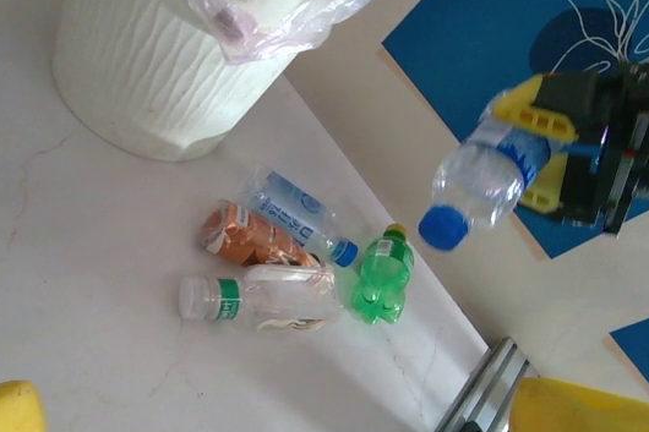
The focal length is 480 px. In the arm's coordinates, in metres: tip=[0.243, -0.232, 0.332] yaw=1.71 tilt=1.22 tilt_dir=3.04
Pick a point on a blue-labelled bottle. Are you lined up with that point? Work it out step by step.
Blue-labelled bottle: pixel (268, 195)
Where the gripper would land, going straight down: below the image
Gap right in the image ~ 0.154 m
Gap up in the image ~ 0.338 m
Image right, in the arm's axes = (cos(yaw), sin(yaw)) = (cos(1.71), sin(1.71)) = (-0.139, 0.990)
Image up, in the arm's axes = (-sin(yaw), cos(yaw)) = (-0.990, -0.139)
Move = gap right * image right + gap up * image up = 0.154 * (-0.139, 0.990) + 0.338 * (-0.990, -0.139) = (-0.356, 0.105) m
New position = tip + move = (0.243, -0.232) + (-0.356, 0.105) = (-0.113, -0.127) m
Length of the move = sqrt((-0.356)**2 + 0.105**2) = 0.371 m
Lined up (within 0.02 m)? 0.371 >= 0.02, so no
